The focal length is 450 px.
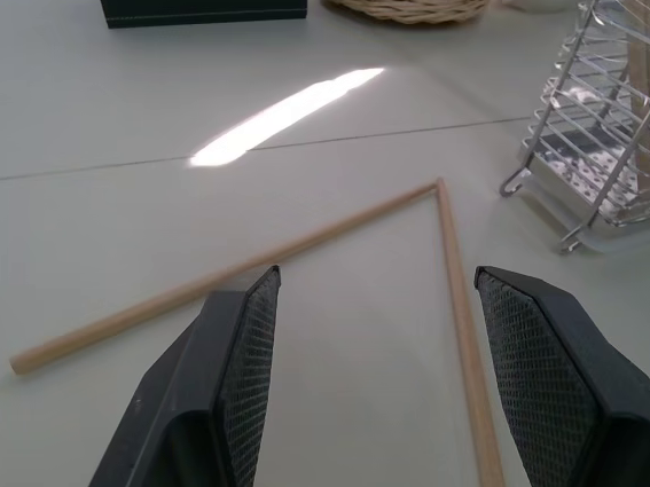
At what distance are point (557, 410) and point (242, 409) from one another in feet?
0.16

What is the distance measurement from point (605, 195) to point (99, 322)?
244 millimetres

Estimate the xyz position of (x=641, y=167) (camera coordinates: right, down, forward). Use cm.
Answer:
(17.2, -4.1, 23.9)

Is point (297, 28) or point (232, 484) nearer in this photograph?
point (232, 484)

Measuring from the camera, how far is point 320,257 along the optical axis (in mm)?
235

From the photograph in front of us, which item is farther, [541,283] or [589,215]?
[589,215]

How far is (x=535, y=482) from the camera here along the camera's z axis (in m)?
0.07

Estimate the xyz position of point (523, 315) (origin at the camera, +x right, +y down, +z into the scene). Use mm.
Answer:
(35, 13, 79)

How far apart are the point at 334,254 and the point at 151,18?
1.155ft

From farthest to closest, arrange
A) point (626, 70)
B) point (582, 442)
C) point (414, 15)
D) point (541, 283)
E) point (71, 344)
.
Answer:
1. point (414, 15)
2. point (626, 70)
3. point (71, 344)
4. point (541, 283)
5. point (582, 442)

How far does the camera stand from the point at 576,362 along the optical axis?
6.3cm

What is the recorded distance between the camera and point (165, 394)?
63mm

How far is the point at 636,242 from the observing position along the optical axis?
25.3 centimetres

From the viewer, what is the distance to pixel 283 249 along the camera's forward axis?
233 mm

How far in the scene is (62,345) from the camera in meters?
0.18

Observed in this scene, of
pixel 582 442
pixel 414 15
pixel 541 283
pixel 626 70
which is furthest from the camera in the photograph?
pixel 414 15

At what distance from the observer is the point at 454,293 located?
0.22 m

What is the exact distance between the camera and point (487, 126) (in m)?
0.33

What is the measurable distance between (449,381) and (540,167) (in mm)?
137

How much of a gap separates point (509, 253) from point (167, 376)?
0.22m

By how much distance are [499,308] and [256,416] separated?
52 mm

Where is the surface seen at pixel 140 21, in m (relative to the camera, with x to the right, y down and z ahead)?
(-0.179, -0.217, 0.442)

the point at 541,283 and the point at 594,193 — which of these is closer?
the point at 541,283
